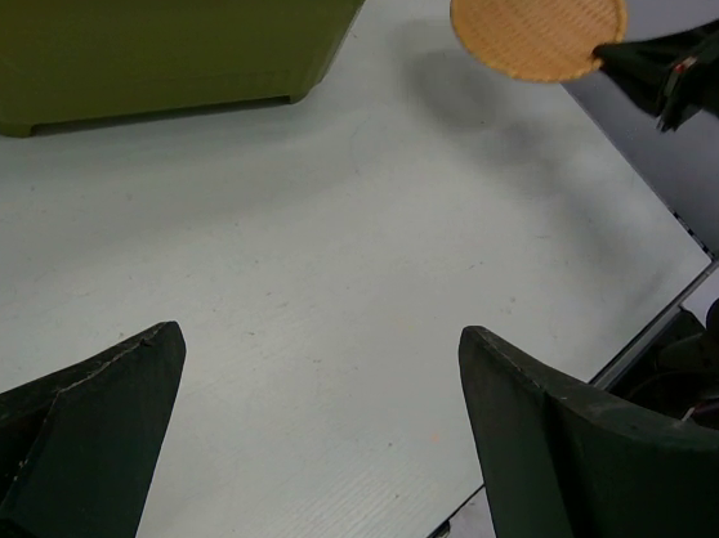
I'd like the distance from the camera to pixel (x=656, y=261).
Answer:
0.627 m
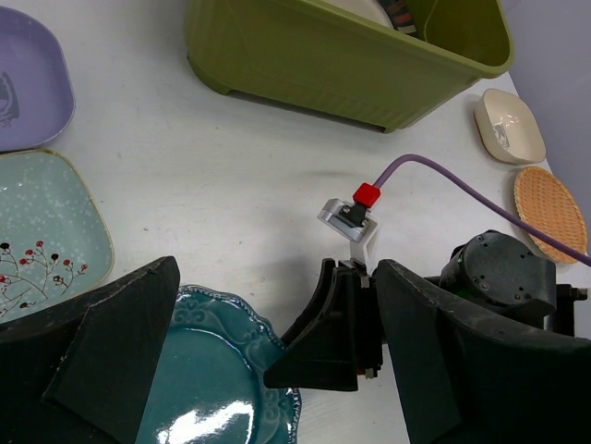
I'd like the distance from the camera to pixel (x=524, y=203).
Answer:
0.602 m
